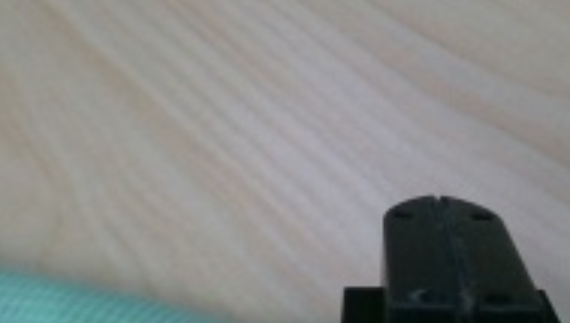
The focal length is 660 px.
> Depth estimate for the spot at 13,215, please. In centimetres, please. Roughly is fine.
~17 centimetres
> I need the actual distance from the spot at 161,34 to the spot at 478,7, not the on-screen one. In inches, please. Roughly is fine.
~4 inches
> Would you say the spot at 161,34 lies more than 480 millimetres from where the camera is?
no
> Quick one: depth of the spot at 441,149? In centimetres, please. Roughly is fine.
~16 centimetres
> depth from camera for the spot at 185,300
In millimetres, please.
~151 millimetres
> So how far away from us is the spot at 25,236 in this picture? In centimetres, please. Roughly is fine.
~17 centimetres
